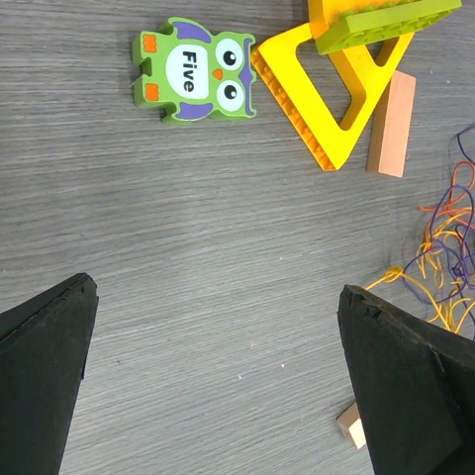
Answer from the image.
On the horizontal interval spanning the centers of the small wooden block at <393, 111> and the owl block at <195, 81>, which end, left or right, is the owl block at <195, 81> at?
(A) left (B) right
A
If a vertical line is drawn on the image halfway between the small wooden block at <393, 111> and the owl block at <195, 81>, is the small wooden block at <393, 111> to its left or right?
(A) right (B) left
A
